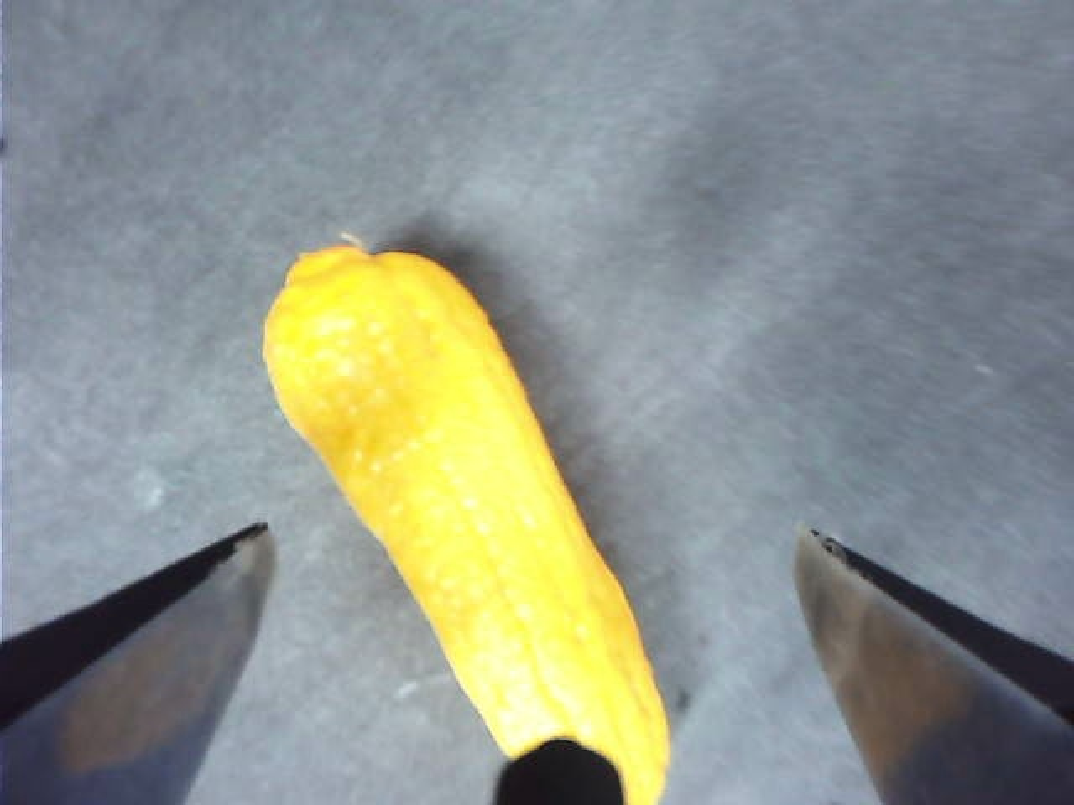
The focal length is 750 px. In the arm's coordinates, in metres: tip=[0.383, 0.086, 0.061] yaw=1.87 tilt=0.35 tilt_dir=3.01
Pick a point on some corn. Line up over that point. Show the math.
Corn: at (452, 520)
Spot straight below the gripper: (537, 526)
Offset right in the picture ~ -0.017 m
Offset up in the picture ~ 0.002 m
Picture right, in the arm's axes = (cos(yaw), sin(yaw)) = (cos(1.87), sin(1.87)) = (-0.295, 0.956)
Picture up, in the arm's axes = (-sin(yaw), cos(yaw)) = (-0.956, -0.295)
Move = offset right * picture right + offset up * picture up = -0.017 * (-0.295, 0.956) + 0.002 * (-0.956, -0.295) = (0.003, -0.017) m
Target = tip + move = (0.383, 0.086) + (0.003, -0.017) = (0.386, 0.069) m
Length of the move = sqrt(0.003**2 + (-0.017)**2) = 0.017 m
Already lined up (within 0.02 m)? 0.017 < 0.02, so yes
